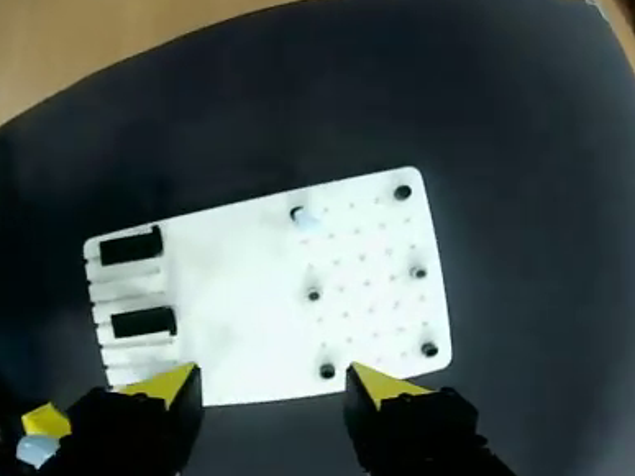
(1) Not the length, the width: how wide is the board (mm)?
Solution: 160 mm
